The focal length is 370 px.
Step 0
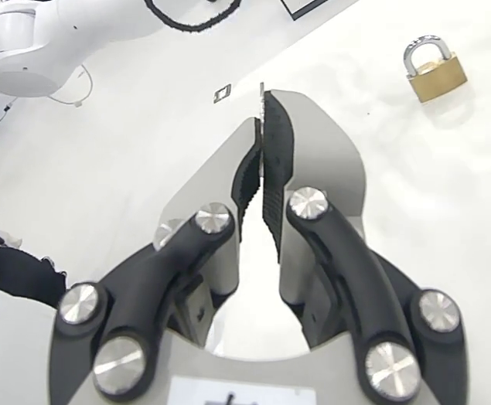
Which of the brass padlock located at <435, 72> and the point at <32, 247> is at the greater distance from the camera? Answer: point at <32, 247>
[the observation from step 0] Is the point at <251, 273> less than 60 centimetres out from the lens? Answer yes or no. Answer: Yes.
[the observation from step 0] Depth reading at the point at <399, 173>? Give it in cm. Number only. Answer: 31.3
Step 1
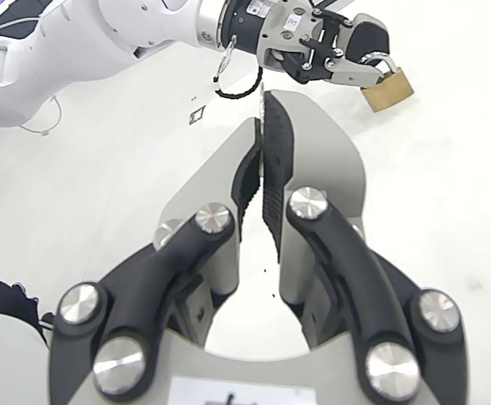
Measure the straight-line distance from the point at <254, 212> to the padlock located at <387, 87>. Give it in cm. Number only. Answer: 18.7
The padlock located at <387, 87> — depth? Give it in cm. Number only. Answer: 34.9
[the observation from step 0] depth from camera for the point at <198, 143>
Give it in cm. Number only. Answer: 202.2
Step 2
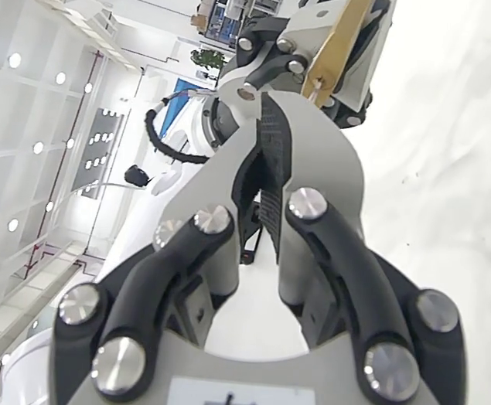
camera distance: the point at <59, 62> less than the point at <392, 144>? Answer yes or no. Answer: No.
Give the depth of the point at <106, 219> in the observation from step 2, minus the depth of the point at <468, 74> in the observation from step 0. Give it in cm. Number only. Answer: 666.7
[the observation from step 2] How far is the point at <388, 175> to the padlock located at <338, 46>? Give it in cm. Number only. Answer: 23.7
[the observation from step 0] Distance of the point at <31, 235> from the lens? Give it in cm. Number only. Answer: 264.7
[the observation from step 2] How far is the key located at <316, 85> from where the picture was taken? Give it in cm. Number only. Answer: 21.0
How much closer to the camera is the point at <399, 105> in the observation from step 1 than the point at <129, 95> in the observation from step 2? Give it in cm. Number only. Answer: 621.7
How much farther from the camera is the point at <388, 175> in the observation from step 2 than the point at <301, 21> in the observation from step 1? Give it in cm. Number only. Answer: 8.5
